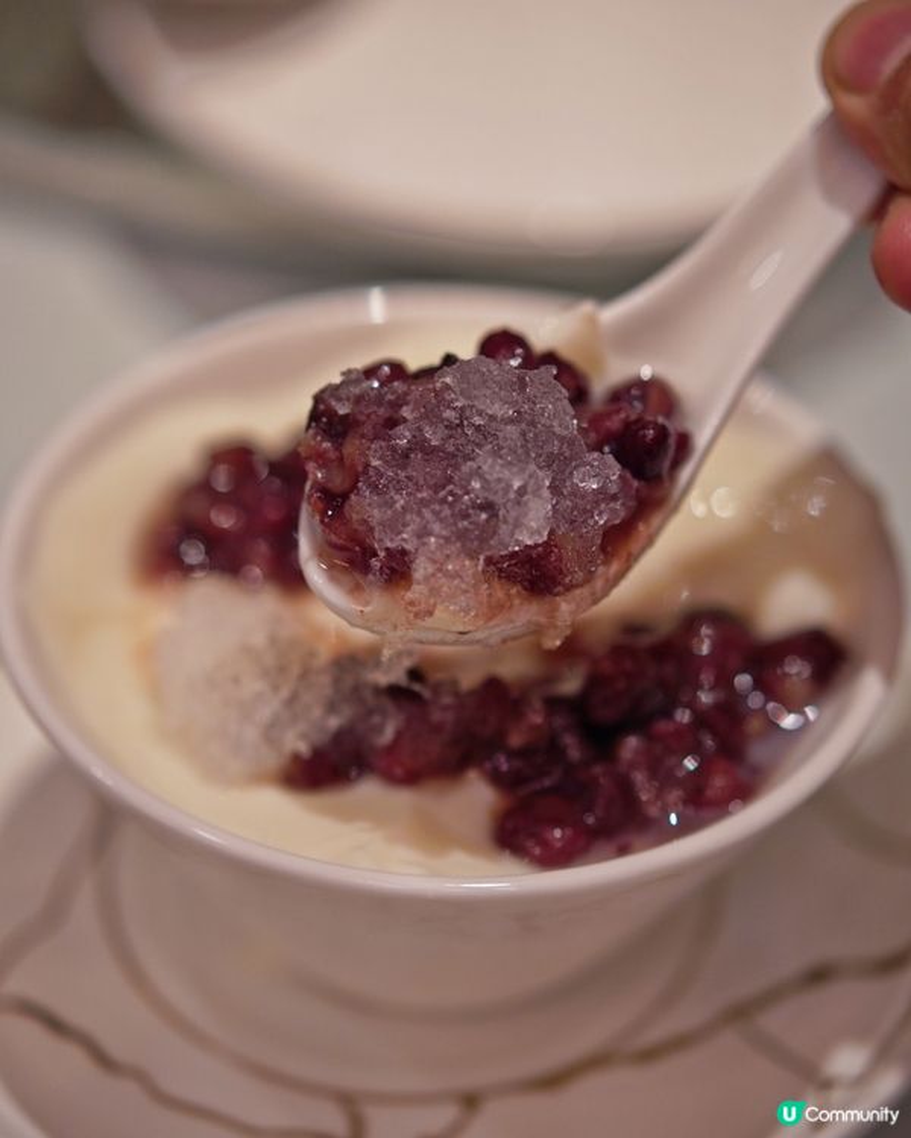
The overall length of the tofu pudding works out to 0.101 m.
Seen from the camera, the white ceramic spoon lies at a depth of 0.258 m.
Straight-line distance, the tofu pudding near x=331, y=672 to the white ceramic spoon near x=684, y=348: 0.061 m.
